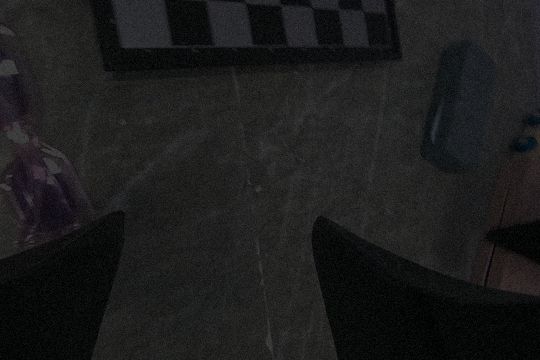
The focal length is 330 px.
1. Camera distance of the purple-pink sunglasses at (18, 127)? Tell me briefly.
Estimated at 20.3 cm.
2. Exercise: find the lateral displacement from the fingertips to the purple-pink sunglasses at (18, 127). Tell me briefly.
About 12.9 cm left, I think.
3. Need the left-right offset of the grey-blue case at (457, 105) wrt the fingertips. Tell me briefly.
Estimate: 27.5 cm right.
